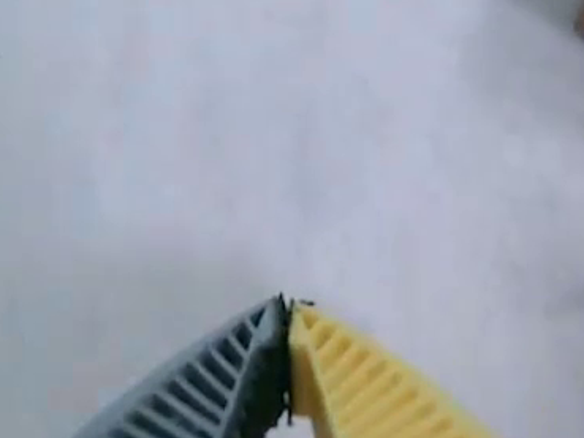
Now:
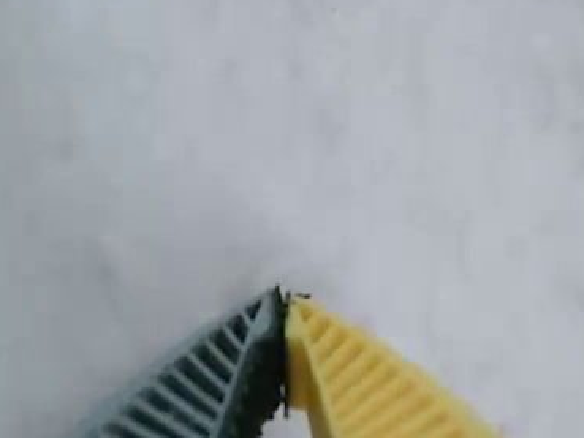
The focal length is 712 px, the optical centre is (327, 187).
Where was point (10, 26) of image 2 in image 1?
[65, 220]
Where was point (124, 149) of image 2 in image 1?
[156, 327]
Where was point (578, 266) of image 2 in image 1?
out of view
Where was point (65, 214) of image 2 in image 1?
[100, 386]
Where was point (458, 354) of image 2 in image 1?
out of view
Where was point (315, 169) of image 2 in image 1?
hidden
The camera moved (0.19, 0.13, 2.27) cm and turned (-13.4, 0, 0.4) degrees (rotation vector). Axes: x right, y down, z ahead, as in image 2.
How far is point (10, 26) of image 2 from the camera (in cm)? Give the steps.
Same point in image 1: (65, 220)
Lens distortion: small
Without the rotation = (65, 220) rotated by (13.4, 0, -0.4) degrees = (60, 54)
Shift in x = 60 − 10 = 50 px
Pixels from centre = 60 − 327 = -267 px
Depth = (focal length × move right − pixels from centre × move ahead) ÷ shift = (712 × 0.19 − (-267) × 2.27) ÷ 50 = (135.28 − (-606.09)) ÷ 50 = 741.37 ÷ 50 = 14.8 cm
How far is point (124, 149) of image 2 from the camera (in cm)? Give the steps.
Same point in image 1: (156, 327)
Lens distortion: small
Without the rotation = (156, 327) rotated by (13.4, 0, -0.4) degrees = (159, 160)
Shift in x = 159 − 124 = 35 px
Pixels from centre = 159 − 327 = -168 px
Depth = (focal length × move right − pixels from centre × move ahead) ÷ shift = (712 × 0.19 − (-168) × 2.27) ÷ 35 = (135.28 − (-381.36)) ÷ 35 = 516.64 ÷ 35 = 14.8 cm
